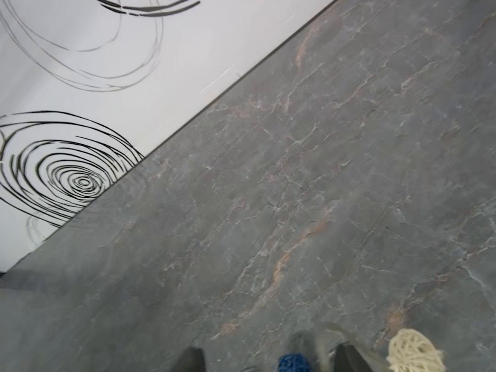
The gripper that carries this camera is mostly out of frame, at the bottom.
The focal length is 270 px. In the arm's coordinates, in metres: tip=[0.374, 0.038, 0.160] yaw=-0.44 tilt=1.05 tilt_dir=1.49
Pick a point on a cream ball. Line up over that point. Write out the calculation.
Cream ball: pixel (415, 364)
Spot straight below the gripper: (371, 359)
Offset right in the image ≈ 0.031 m
Offset up in the image ≈ -0.002 m
Image right, in the arm's axes = (cos(yaw), sin(yaw)) = (cos(-0.44), sin(-0.44)) = (0.905, -0.426)
Image up, in the arm's axes = (-sin(yaw), cos(yaw)) = (0.426, 0.905)
Move = offset right × image right + offset up × image up = 0.031 × (0.905, -0.426) + (-0.002) × (0.426, 0.905) = (0.027, -0.015) m
Target = tip + move = (0.374, 0.038) + (0.027, -0.015) = (0.401, 0.023) m
Distance to move = √(0.027² + (-0.015)²) = 0.031 m
Lined up already (within 0.02 m)? 0.031 ≥ 0.02, so no
